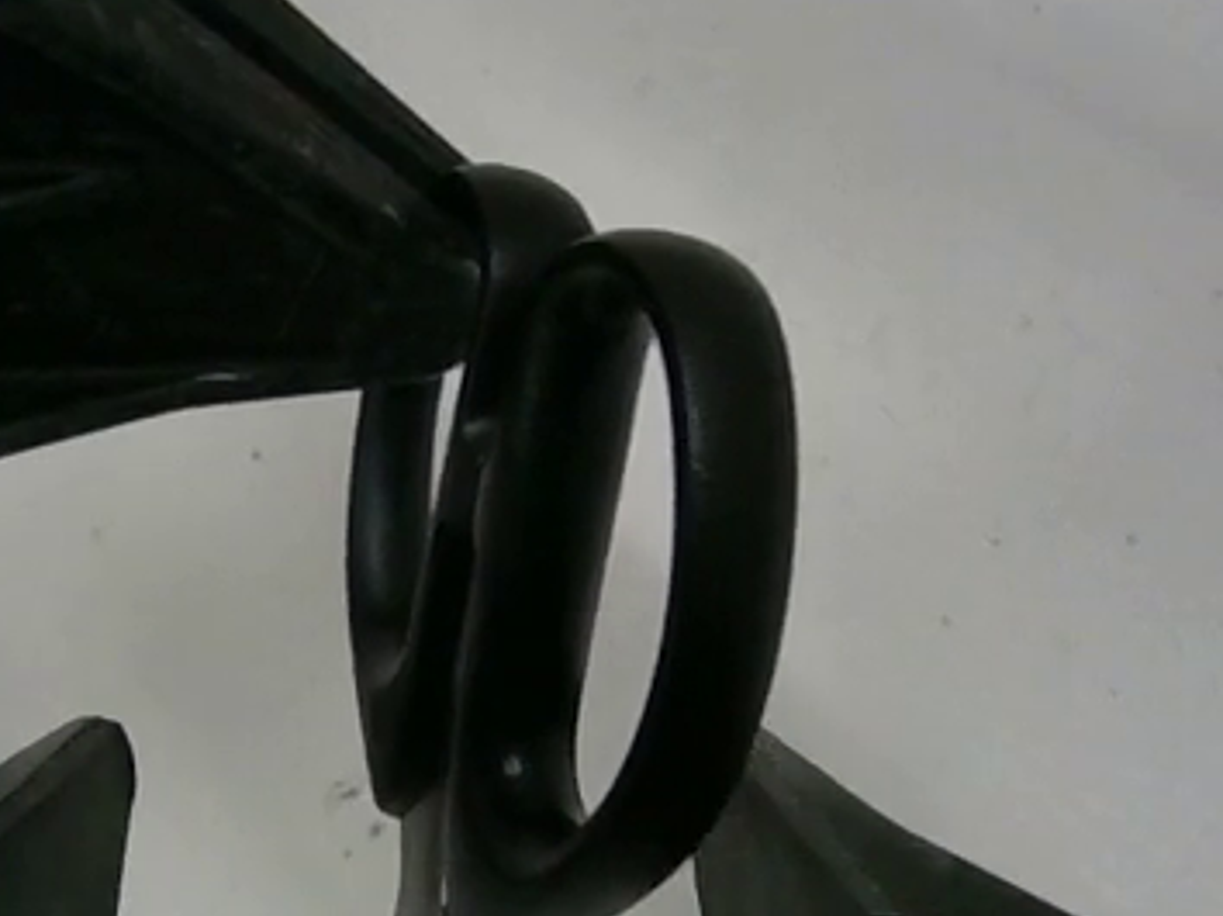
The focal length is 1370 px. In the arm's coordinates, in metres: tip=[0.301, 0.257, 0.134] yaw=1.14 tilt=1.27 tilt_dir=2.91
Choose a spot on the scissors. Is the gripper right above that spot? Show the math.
Scissors: pixel (475, 679)
Spot straight below the gripper: (780, 851)
Error right in the image: about 0.029 m (as if seen from straight overhead; perspective puts the point's pixel left of the landing spot)
Error up in the image: about -0.004 m
Image right, in the arm's axes = (cos(yaw), sin(yaw)) = (cos(1.14), sin(1.14)) = (0.418, 0.909)
Image up, in the arm's axes = (-sin(yaw), cos(yaw)) = (-0.909, 0.418)
Move = error right * image right + error up * image up = 0.029 * (0.418, 0.909) + (-0.004) * (-0.909, 0.418) = (0.016, 0.025) m
New position = tip + move = (0.301, 0.257) + (0.016, 0.025) = (0.317, 0.282) m
Length of the move = sqrt(0.016^2 + 0.025^2) = 0.030 m
Lined up (within 0.02 m)? 0.030 >= 0.02, so no
